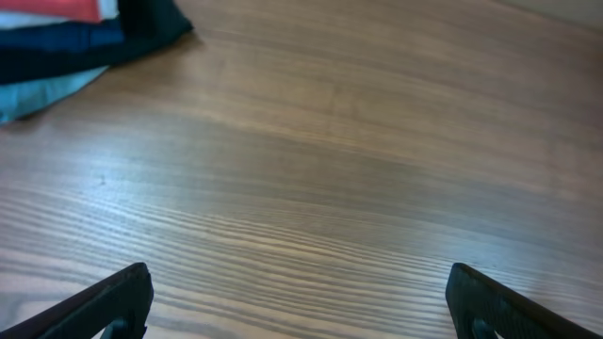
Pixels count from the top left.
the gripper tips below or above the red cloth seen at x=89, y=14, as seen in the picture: below
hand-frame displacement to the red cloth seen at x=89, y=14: left: 21 centimetres, up: 8 centimetres, forward: 26 centimetres
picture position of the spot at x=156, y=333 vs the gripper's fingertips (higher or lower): lower
